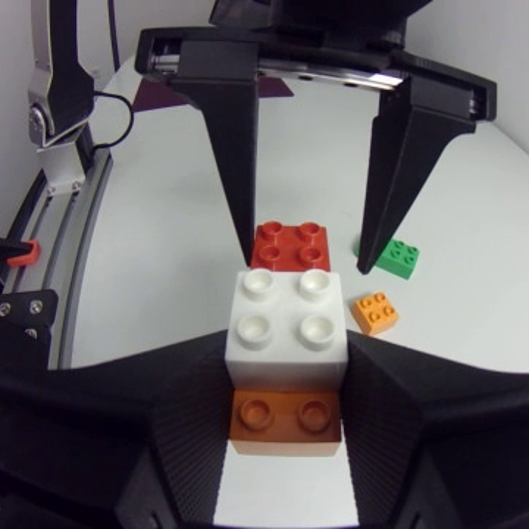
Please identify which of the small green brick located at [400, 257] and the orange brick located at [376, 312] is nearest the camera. orange brick
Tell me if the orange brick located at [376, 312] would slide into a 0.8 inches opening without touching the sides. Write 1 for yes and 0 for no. 0
